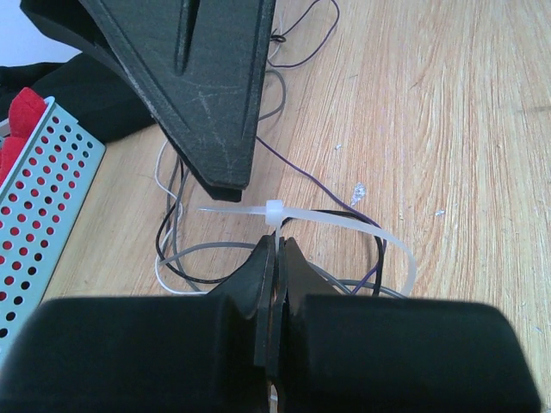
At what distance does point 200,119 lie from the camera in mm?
92

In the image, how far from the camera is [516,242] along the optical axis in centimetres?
16.6

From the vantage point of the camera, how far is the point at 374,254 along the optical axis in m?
0.198

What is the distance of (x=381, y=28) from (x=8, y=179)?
1.243 ft

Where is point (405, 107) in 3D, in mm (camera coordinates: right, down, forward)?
(92, -71, 239)

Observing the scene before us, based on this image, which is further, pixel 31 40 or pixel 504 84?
pixel 31 40

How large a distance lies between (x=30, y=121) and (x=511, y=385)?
1.577 ft

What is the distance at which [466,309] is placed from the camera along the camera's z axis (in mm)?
34

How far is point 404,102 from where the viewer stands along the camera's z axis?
241mm

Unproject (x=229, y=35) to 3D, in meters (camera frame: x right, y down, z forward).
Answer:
(-0.013, -0.047, 0.092)

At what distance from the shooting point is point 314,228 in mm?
228

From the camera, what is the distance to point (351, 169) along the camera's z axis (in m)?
0.236

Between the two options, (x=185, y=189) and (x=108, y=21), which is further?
(x=185, y=189)

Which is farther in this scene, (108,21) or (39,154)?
(39,154)

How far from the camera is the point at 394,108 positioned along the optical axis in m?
0.243

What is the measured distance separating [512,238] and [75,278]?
0.368m

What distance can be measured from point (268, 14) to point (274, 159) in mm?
188
